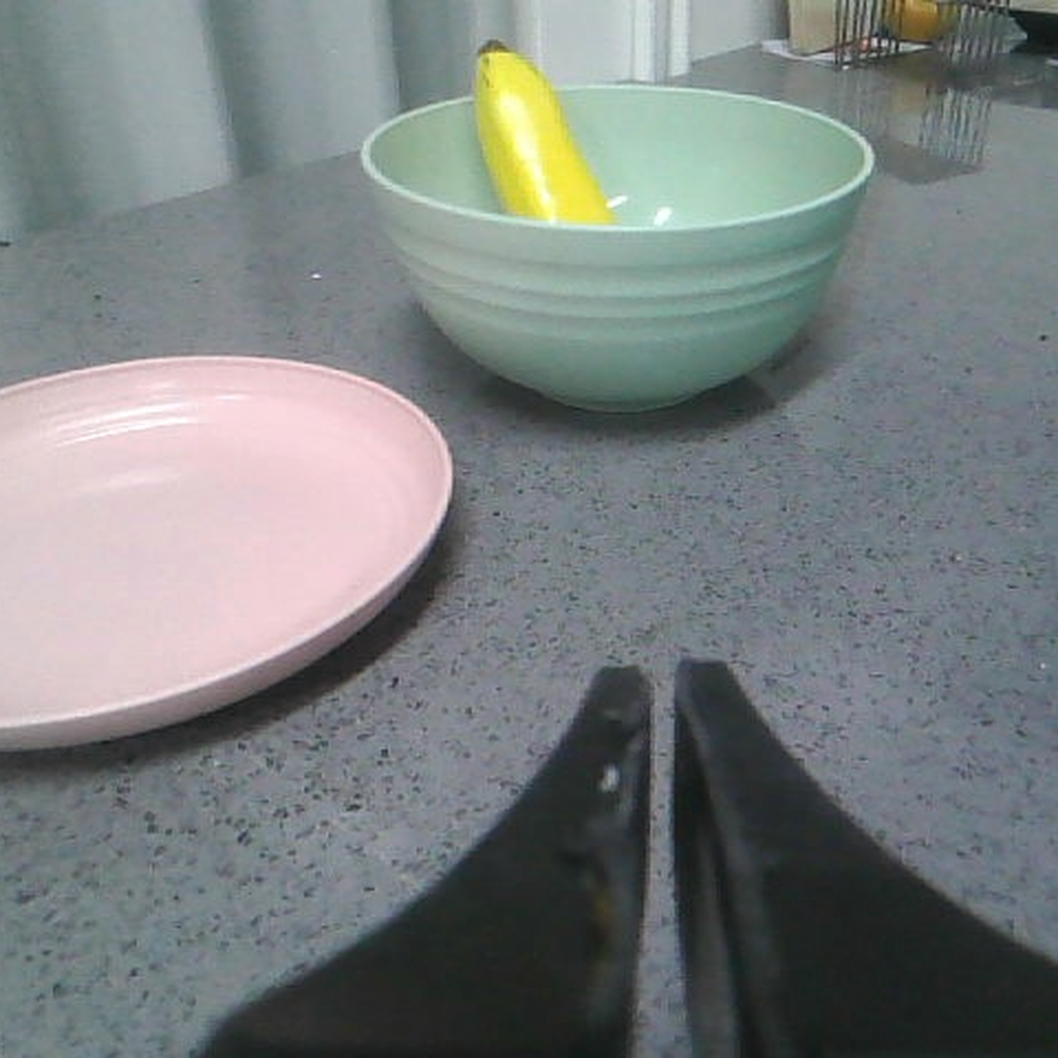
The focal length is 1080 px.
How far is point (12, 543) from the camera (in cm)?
35.1
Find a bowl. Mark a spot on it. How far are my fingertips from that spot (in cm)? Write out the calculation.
Where the fingertips would meet: at (654, 793), depth ≈ 11.6 cm
Bowl: at (635, 314), depth ≈ 36.3 cm
Forward = object depth - fingertip depth = 36.3 - 11.6 = 24.7 cm
Right of the fingertips ≈ -0.7 cm
Down from the fingertips ≈ -9.0 cm
Total distance = √(forward² + right² + down²) = √(24.7² + (-0.7)² + (-9.0)²) = 26.3 cm
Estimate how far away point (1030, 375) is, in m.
0.48
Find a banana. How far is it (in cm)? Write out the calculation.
Location: (541, 177)
Opposite edges: (485, 162), (567, 124)
Apparent size = √((567 - 485)² + (162 - 124)²) = 90 px
True size ≈ 3.9 cm
Depth = focal length · true size / apparent size = 1080 · 3.9 / 90 = 46.8 cm
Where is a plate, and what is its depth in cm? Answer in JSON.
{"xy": [179, 527], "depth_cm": 36.1}
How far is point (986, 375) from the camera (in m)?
0.48
